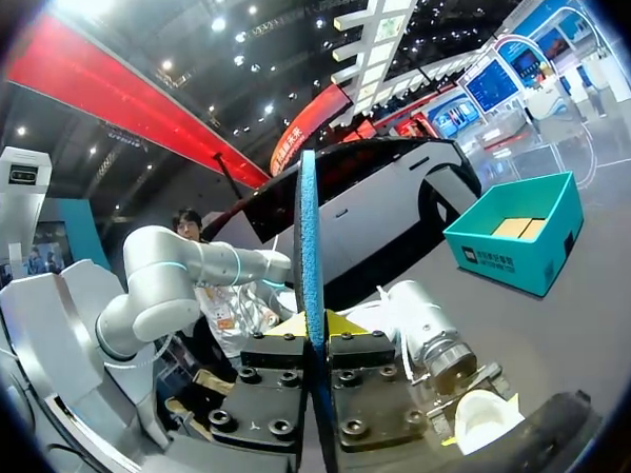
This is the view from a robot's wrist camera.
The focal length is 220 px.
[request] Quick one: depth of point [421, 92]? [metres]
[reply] Somewhere near 6.10m.
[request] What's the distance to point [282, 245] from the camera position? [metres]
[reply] Close to 2.66m.
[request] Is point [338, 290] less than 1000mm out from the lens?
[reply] no
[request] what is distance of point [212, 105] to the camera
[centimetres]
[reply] 462cm, roughly.
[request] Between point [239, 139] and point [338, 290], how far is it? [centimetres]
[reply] Around 541cm.
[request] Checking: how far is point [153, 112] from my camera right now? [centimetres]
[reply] Approximately 346cm.
